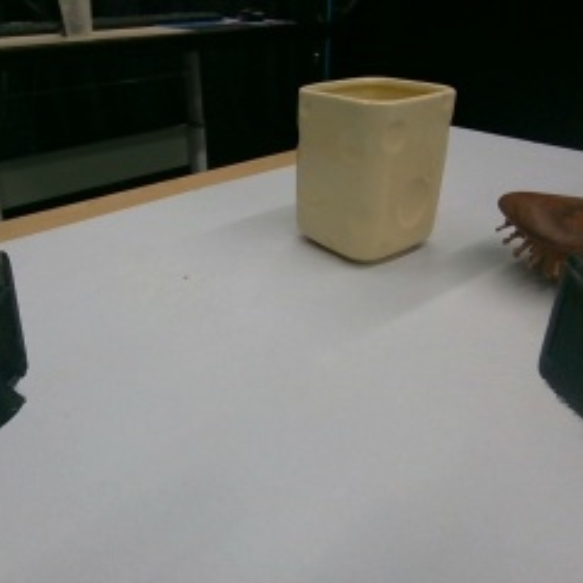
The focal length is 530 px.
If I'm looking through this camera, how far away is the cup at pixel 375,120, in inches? Roughly 12.3 inches
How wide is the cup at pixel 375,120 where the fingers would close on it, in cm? Roughly 9.7 centimetres
